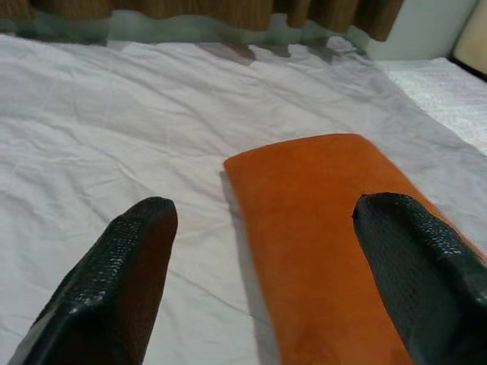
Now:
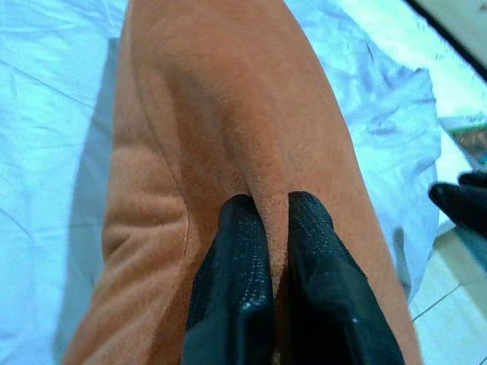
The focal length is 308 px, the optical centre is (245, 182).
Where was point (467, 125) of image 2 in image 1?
out of view
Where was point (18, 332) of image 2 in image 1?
out of view
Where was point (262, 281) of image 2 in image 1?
on the gripper
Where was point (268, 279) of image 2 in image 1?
on the gripper
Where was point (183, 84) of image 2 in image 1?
out of view
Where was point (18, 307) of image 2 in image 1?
out of view
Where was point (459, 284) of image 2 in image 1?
out of view
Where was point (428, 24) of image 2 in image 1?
out of view
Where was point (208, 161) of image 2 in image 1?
out of view
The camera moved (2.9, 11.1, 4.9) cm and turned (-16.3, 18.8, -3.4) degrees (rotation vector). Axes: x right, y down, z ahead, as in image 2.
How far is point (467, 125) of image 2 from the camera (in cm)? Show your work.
Match in image 1: out of view, so can't triangulate
Depth by eye ~ 65.5 cm
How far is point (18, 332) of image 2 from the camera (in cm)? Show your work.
Match in image 1: out of view, so can't triangulate
Depth by eye ~ 18.4 cm
